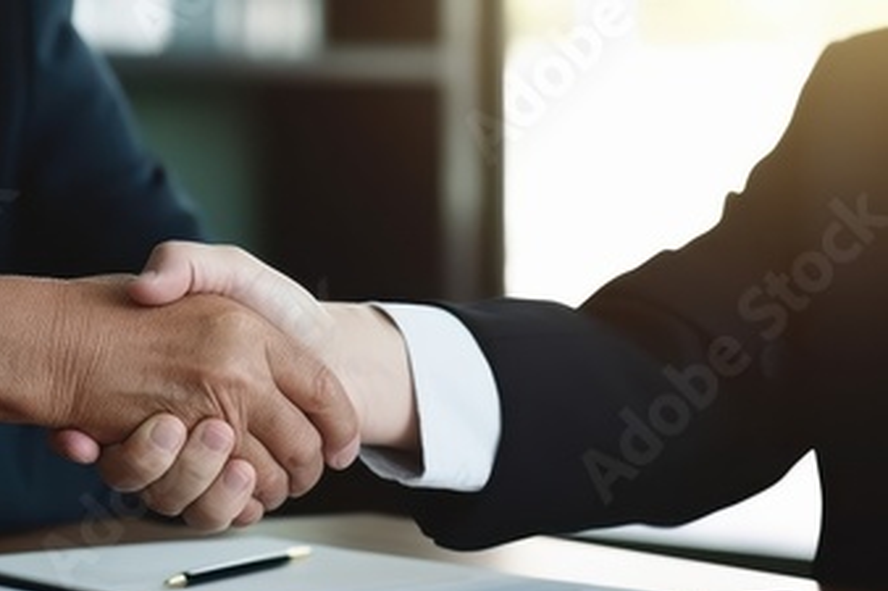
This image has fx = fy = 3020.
The ballpoint pen sits 4.5 feet from the camera.
The white dress shirt cuff @ (445, 405) has a depth from the camera of 4.7 feet.
The distance from the camera to the spot at (818, 329) is 4.9 feet.
